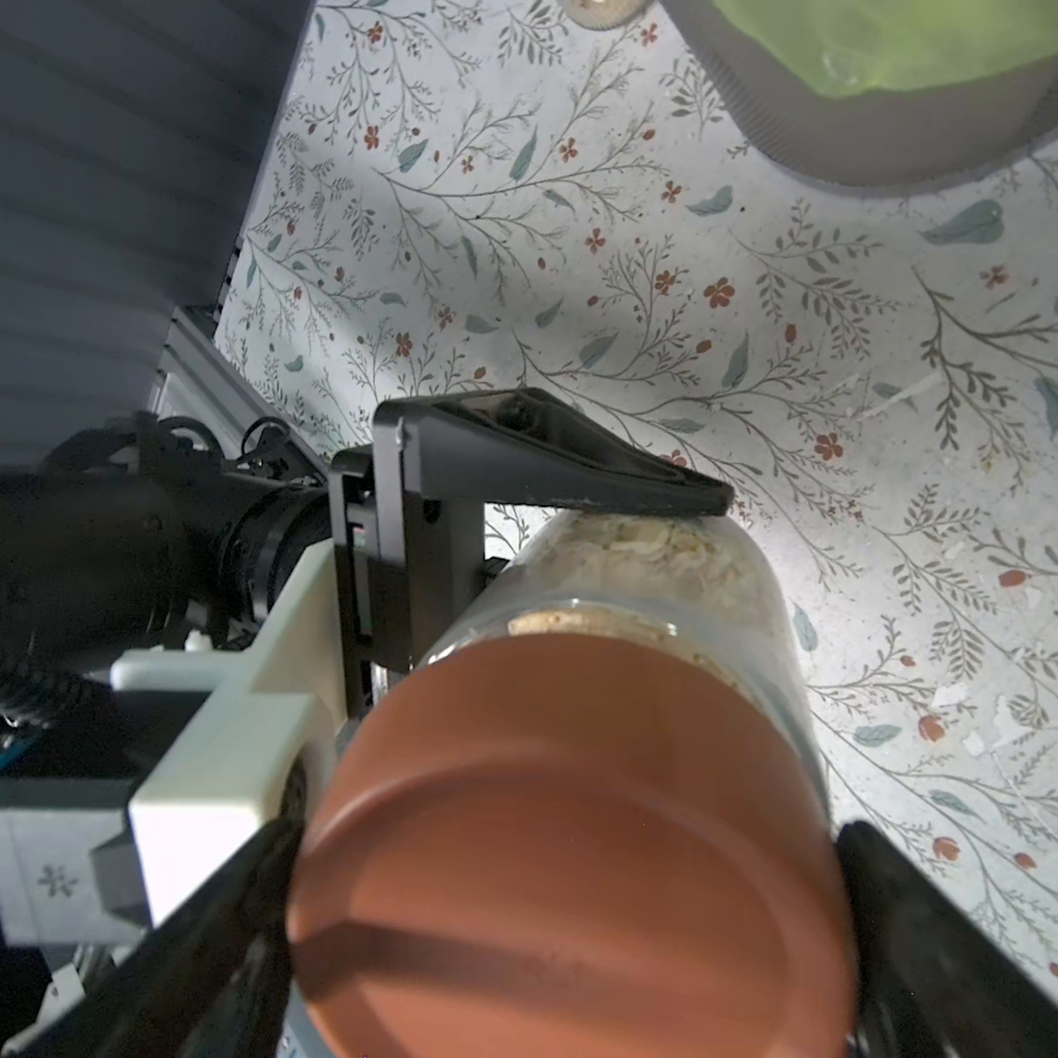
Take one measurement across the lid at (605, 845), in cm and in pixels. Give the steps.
Physical size ~ 7.0 cm
Endpoints: (304, 845), (831, 845)
Size in the image = 831 - 304 = 527 px
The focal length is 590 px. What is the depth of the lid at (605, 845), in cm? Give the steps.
Depth = focal length * physical size / size in the image = 590 * 7.0 / 527 = 7.8 cm
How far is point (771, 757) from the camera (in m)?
0.084
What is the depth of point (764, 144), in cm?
31.0
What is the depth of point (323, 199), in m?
0.524
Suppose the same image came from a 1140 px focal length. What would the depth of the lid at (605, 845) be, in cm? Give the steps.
Depth = focal length * physical size / size in the image = 1140 * 7.0 / 527 = 15.1 cm
